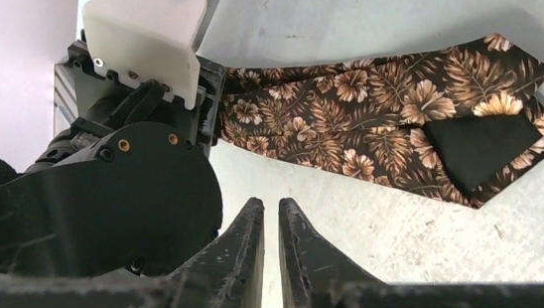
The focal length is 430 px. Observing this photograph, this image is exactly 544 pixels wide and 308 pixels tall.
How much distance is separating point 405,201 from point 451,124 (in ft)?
0.19

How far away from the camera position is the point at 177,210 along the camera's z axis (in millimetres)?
148

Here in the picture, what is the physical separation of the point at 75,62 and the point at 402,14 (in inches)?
7.06

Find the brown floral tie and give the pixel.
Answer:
(384, 108)

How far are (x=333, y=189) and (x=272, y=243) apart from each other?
0.20 meters

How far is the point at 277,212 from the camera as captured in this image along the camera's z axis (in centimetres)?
12.3

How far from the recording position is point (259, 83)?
31.5 centimetres

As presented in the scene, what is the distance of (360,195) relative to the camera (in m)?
0.27

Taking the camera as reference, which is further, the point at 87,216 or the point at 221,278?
the point at 87,216

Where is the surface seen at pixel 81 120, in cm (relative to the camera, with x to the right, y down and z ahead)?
(-9.7, -1.7, 21.7)

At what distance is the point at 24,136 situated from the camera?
728 mm

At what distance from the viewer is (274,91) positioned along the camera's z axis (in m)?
0.30

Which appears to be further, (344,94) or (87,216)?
(344,94)

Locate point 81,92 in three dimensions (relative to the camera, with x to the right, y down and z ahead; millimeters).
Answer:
(-109, -35, 244)

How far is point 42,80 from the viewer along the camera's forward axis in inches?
27.13

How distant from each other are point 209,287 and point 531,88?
0.17m

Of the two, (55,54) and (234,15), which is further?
(55,54)

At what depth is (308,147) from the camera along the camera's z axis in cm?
29.1
